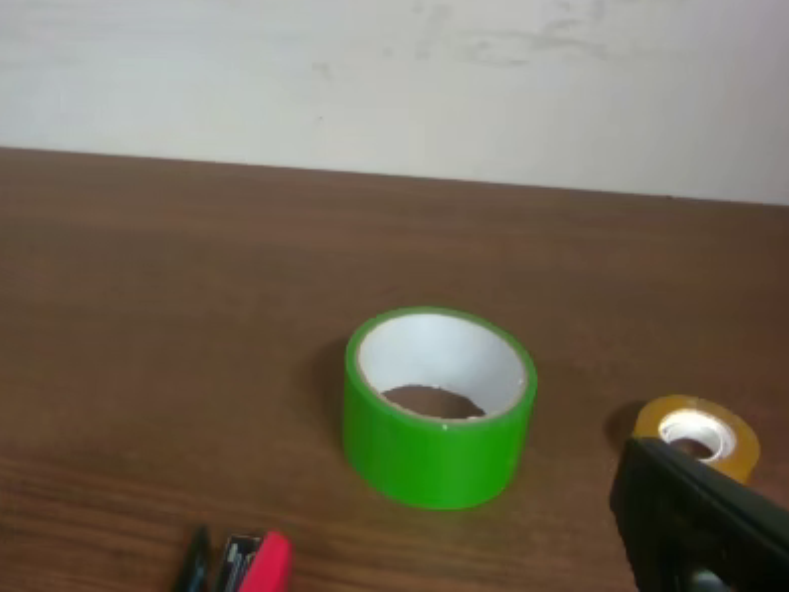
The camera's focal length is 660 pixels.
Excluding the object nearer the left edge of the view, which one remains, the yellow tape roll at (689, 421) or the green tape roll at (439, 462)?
The yellow tape roll

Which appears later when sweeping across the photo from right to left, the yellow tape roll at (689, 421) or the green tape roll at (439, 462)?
The green tape roll

